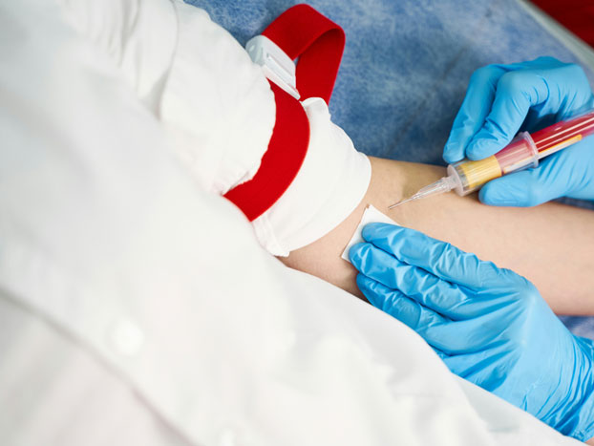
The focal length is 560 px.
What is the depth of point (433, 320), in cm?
33.2
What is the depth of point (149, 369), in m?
0.199
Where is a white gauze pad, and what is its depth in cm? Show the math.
Pixel: (366, 220)
Endpoints: (341, 257), (380, 211)
Span in the image = sqrt((380 - 341)^2 + (257 - 211)^2) = 60 px
Physical span: about 3.5 cm
Depth = focal length * physical span / span in the image = 560 * 3.5 / 60 = 32.7 cm
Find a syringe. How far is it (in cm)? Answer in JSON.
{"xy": [526, 151], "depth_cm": 34.7}
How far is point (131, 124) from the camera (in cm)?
21.1
